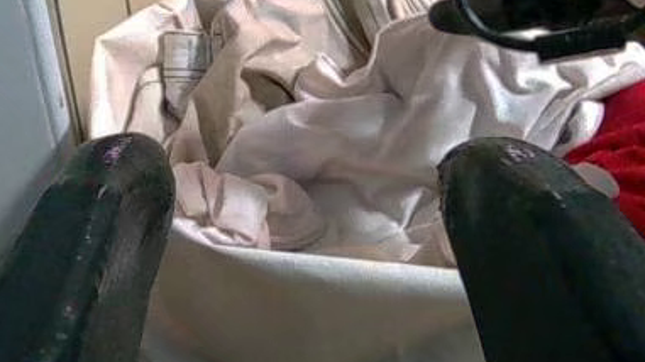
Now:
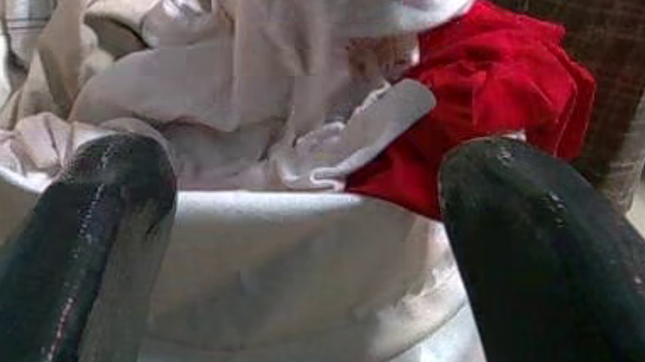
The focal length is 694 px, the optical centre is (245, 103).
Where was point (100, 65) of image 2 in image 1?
[250, 117]
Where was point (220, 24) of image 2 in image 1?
[373, 85]
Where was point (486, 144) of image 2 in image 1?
on the gripper
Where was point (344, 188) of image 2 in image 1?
hidden
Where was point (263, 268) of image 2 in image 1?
[420, 344]
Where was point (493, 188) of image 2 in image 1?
on the gripper
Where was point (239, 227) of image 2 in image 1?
[401, 300]
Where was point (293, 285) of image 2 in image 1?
out of view
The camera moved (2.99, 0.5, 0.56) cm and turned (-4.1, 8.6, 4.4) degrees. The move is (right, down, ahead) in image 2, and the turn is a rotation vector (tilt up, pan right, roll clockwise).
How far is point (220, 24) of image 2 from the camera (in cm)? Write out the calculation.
Match in image 1: (373, 85)
Lens distortion: small
Corrected for the turn = (373, 85) rotated by (4.1, -8.6, -4.4) degrees = (264, 30)
Shift in x = 264 − 220 = 44 px
Pixels from centre = 264 − 245 = 19 px
Depth = (focal length × move right − pixels from centre × move ahead) ÷ shift = (694 × 2.99 − 19 × 0.56) ÷ 44 = (2075.06 − 10.64) ÷ 44 = 2064.42 ÷ 44 = 46.9 cm
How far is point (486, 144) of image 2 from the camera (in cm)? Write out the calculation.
Match in image 1: it moves with the camera, so can't triangulate
Depth ≈ 9.8 cm
